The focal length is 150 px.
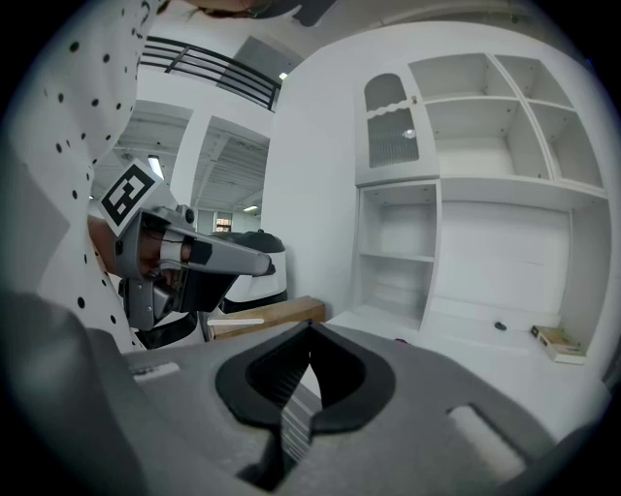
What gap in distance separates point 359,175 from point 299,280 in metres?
0.85

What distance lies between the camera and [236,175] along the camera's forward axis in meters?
2.99

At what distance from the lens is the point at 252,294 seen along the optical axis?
80.7cm

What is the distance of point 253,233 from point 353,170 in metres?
0.71

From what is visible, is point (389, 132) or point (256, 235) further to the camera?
point (256, 235)

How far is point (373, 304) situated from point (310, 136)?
130.6 cm

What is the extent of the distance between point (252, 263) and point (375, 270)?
0.64m

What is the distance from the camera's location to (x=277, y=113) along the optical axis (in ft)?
4.96

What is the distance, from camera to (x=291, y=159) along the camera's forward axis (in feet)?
4.03

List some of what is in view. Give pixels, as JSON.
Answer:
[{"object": "book", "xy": [558, 341]}]

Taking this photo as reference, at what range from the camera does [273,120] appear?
5.117ft

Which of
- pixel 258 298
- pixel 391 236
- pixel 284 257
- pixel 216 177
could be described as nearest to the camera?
pixel 391 236

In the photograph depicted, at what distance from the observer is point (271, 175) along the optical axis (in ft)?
4.89

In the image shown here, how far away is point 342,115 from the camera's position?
82.6 cm

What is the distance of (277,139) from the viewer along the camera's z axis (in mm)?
1452

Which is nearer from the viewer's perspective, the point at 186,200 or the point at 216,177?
the point at 186,200

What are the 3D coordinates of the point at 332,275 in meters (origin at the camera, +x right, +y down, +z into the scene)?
(0.122, 0.167, 0.903)

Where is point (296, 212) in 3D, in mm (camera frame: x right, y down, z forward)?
(-131, -294, 1159)
